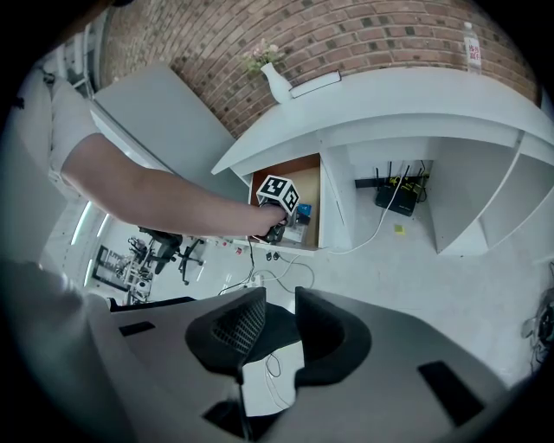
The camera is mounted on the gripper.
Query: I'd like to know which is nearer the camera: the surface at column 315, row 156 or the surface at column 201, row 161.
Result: The surface at column 315, row 156.
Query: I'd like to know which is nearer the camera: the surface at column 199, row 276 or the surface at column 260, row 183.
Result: The surface at column 260, row 183.
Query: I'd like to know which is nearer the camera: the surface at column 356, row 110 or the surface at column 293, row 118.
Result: The surface at column 356, row 110.
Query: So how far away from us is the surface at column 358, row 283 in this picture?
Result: 664 mm.
